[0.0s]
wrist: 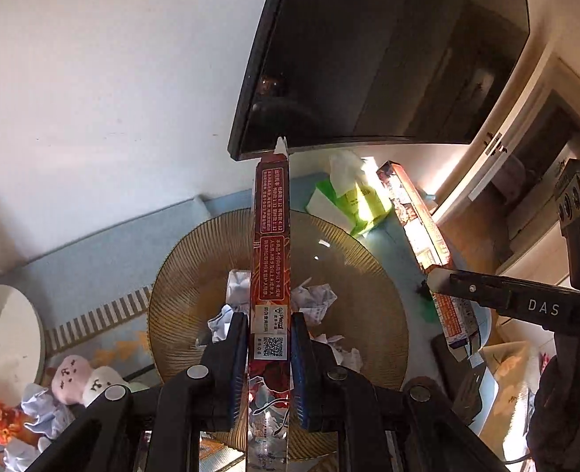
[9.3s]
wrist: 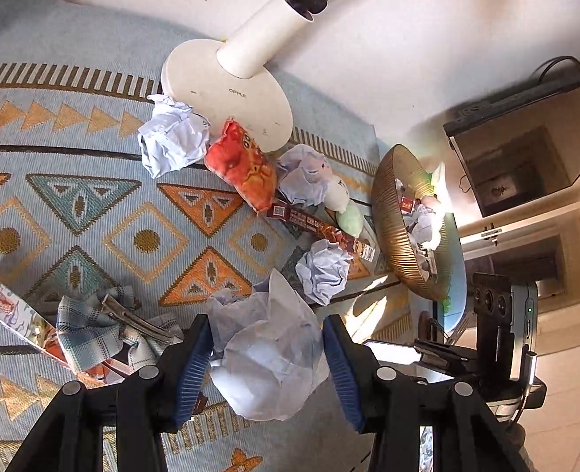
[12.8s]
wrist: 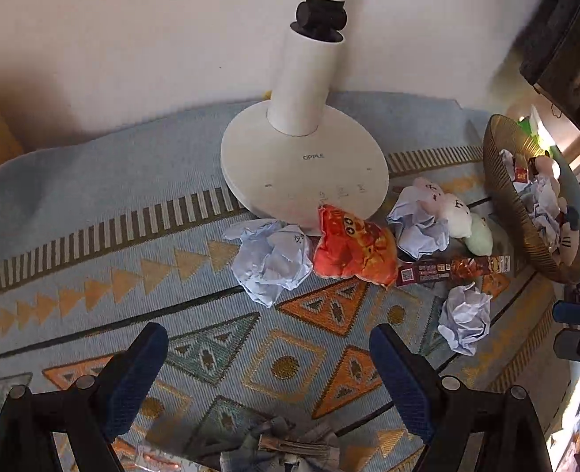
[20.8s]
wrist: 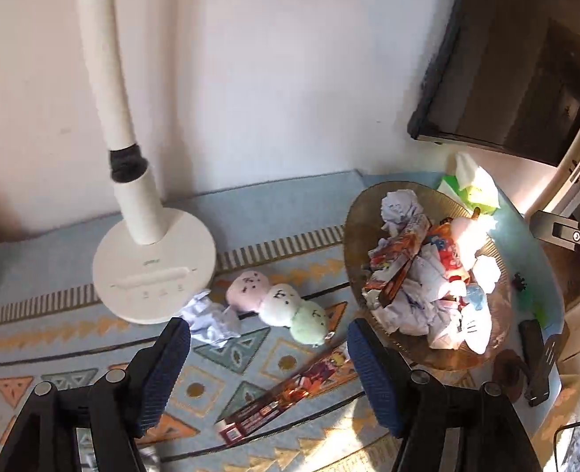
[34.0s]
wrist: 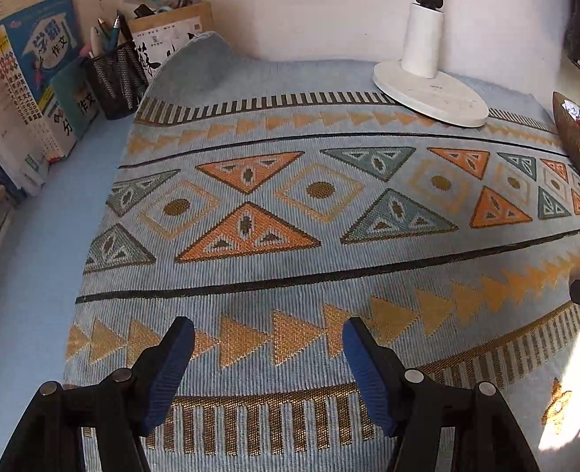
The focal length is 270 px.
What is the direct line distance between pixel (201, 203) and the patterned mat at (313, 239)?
80 millimetres
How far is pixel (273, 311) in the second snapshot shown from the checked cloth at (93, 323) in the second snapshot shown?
97 millimetres
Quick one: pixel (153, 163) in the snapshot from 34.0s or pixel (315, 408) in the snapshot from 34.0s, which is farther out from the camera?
Pixel (153, 163) in the snapshot from 34.0s
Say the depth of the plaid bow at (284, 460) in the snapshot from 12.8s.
128 millimetres
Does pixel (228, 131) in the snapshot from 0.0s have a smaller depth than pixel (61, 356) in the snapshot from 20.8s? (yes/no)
No
